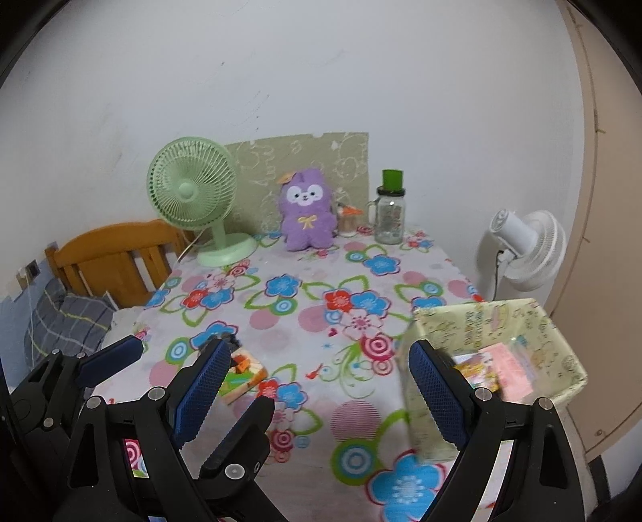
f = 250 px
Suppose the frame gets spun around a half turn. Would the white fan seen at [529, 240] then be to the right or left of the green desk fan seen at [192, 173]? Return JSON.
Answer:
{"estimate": "left"}
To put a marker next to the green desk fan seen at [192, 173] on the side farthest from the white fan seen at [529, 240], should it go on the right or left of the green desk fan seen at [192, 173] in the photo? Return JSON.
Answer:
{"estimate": "left"}
